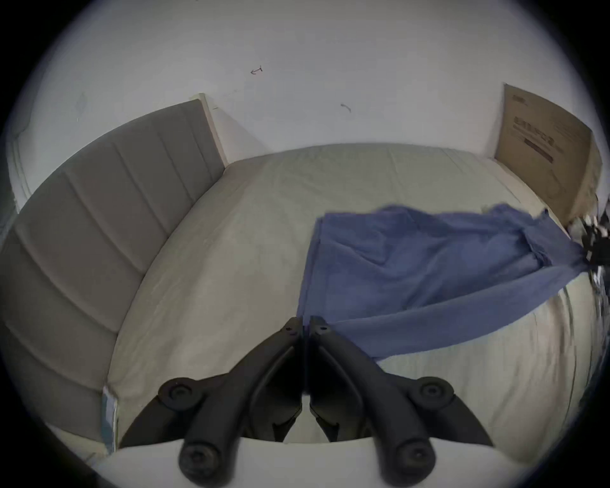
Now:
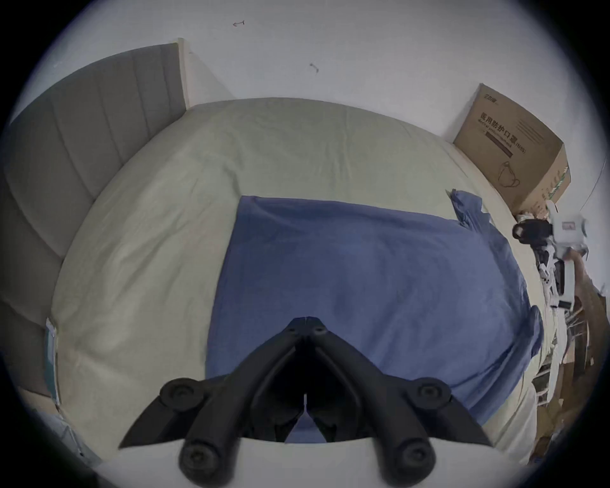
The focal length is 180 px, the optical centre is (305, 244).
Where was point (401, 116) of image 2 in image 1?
[440, 143]
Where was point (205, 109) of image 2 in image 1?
[244, 167]
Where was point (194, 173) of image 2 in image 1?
[246, 263]
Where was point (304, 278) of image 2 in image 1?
hidden
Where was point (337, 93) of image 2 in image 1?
[373, 131]
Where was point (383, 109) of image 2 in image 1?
[421, 139]
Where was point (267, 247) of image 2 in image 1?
hidden
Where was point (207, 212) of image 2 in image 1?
[266, 316]
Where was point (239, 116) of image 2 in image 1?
[280, 179]
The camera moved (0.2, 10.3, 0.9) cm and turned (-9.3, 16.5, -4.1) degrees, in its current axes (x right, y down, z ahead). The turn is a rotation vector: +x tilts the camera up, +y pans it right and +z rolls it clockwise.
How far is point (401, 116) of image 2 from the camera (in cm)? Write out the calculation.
Match in image 1: (440, 143)
Lens distortion: too large to triangulate
Depth ≈ 69.0 cm
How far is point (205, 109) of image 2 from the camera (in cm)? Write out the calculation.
Match in image 1: (244, 167)
Lens distortion: too large to triangulate
Depth ≈ 53.1 cm
